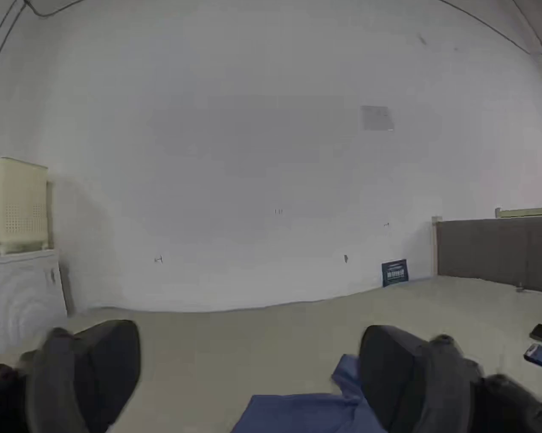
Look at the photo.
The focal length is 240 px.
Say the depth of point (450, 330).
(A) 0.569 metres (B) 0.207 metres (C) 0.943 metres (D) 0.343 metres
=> (A)
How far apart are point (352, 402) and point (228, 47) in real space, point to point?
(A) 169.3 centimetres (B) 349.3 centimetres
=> (A)
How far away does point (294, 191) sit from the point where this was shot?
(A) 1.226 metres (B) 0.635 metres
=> (A)
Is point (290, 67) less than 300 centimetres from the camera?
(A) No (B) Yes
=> (B)
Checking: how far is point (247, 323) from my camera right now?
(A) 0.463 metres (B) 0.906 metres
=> (B)
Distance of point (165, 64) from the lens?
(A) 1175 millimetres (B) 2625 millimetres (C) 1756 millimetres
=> (A)
